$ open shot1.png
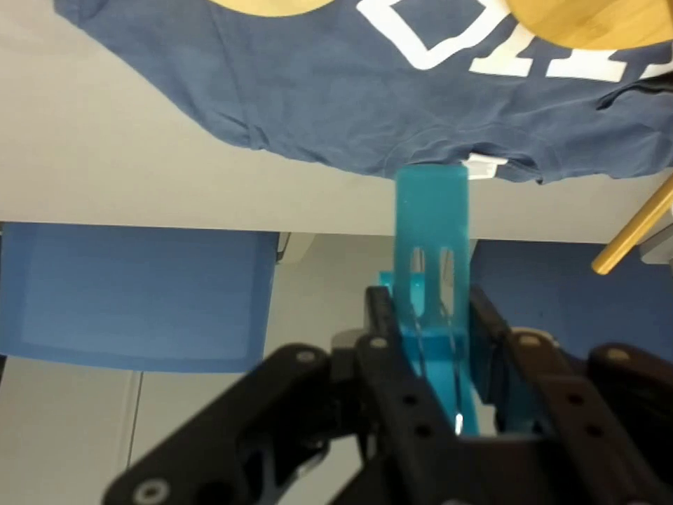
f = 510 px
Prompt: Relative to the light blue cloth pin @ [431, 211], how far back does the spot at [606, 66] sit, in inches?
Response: The spot at [606, 66] is farther by 7.6 in.

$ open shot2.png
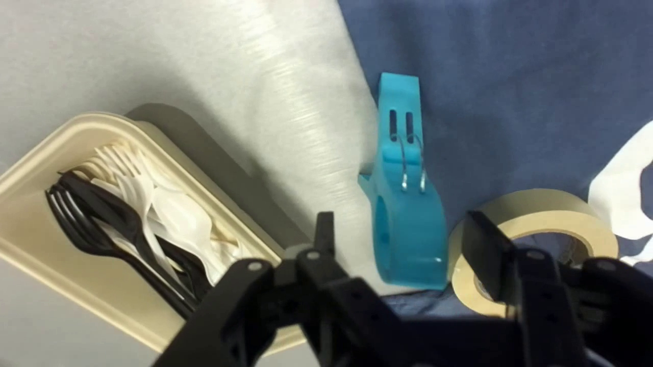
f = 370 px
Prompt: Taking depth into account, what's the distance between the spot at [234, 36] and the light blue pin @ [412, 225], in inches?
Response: Around 5.7 in.

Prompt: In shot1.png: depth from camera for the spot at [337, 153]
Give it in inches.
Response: 18.6 in from the camera.

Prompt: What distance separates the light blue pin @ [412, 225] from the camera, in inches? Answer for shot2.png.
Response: The light blue pin @ [412, 225] sits about 6.1 in away.

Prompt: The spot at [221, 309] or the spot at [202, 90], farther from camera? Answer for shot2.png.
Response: Farther: the spot at [202, 90]

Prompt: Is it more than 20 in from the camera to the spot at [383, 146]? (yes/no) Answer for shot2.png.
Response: No

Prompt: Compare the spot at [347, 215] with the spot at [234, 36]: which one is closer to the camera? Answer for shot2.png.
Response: Looks like the spot at [234, 36].

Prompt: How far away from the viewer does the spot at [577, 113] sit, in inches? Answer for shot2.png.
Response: Approximately 8.9 in.

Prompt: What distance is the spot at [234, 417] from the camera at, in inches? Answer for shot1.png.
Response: Roughly 3.9 in from the viewpoint.

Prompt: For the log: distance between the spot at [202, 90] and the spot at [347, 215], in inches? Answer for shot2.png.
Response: Straight line: 5.3 in.

